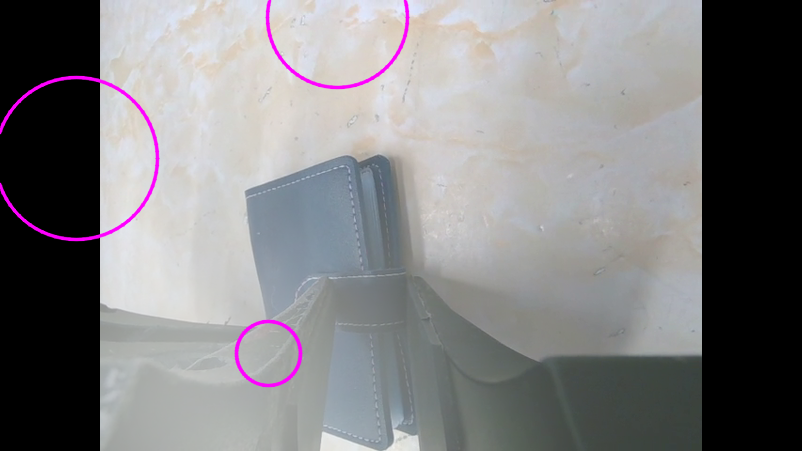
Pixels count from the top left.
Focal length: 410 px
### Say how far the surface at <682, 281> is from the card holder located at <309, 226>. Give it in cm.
Roughly 12cm in a straight line.

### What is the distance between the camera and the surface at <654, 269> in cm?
About 11cm from the camera.

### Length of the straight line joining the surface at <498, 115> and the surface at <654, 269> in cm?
I get 6cm.

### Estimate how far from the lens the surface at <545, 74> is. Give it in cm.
Somewhere near 12cm.

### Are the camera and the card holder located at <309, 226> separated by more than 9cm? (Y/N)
Y

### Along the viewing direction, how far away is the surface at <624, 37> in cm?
I'd say 11cm.

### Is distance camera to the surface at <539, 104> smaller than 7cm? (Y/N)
N

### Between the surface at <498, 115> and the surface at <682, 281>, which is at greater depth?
I'd go with the surface at <498, 115>.

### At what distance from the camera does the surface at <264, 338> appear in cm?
Maybe 9cm.

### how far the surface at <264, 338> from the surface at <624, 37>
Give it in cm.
12cm

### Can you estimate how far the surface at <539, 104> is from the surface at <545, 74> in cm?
Around 1cm.

